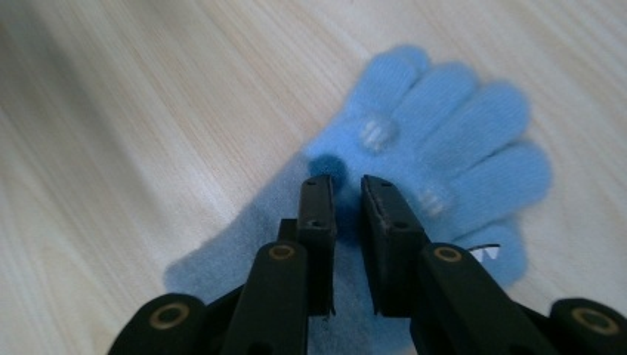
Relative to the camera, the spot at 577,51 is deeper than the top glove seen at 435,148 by 3 cm.
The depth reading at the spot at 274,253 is 7 cm.
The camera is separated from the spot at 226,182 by 13 cm.
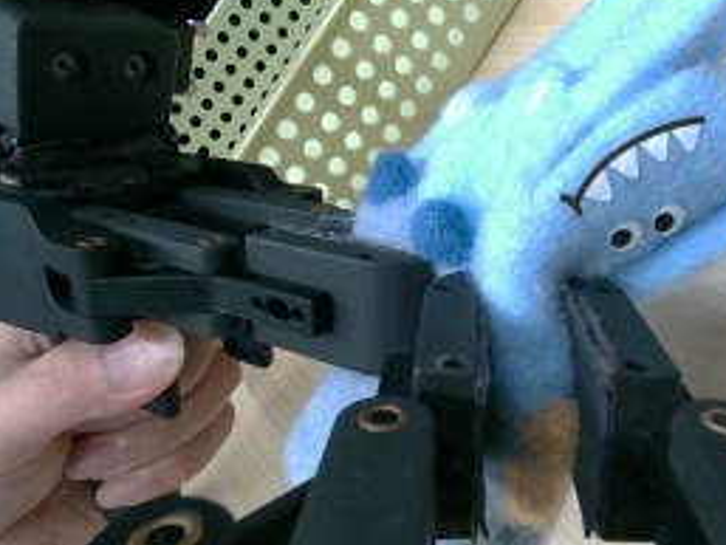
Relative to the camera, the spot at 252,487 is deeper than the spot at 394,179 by 20 cm.
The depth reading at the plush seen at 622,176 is 9 cm.
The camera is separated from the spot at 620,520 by 7 cm.
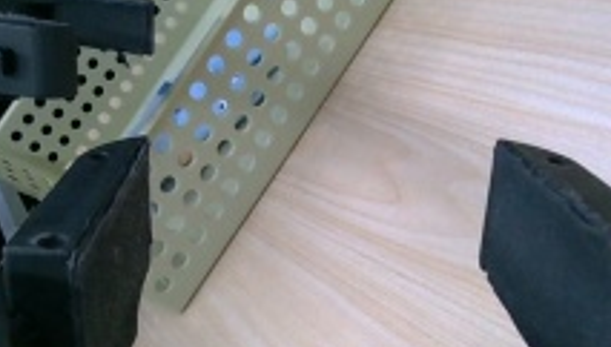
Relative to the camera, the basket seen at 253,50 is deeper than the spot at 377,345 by 5 cm.
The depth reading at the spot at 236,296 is 31 cm.
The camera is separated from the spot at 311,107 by 33 cm.
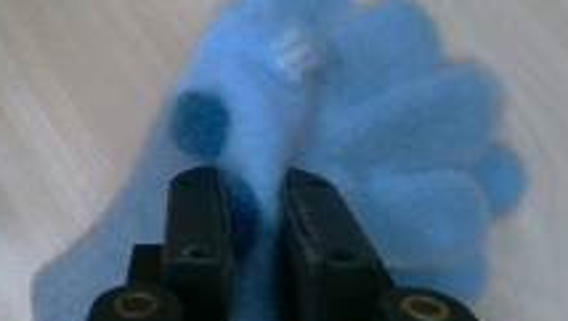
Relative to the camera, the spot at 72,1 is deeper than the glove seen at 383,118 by 6 cm.
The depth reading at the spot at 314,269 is 7 cm.
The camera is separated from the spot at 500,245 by 17 cm.
